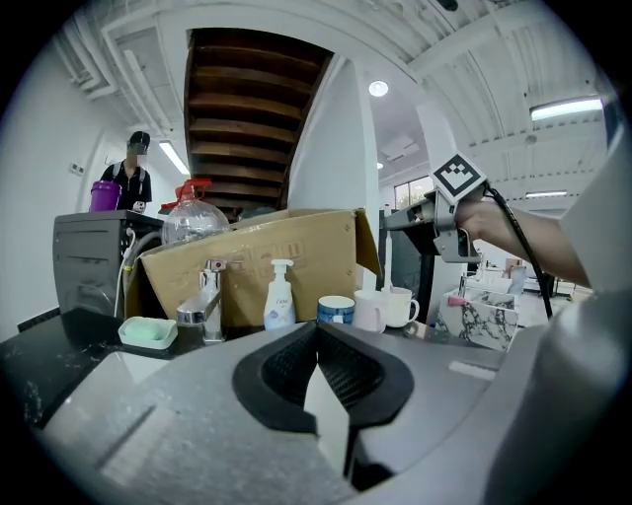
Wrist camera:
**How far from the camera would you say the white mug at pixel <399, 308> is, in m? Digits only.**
0.332

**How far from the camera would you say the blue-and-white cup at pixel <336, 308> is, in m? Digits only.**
0.255

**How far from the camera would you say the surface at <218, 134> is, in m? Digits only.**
1.185

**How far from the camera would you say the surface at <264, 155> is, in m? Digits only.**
1.552

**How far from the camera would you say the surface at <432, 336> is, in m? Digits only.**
0.272

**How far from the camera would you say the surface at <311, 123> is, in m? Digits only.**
1.521

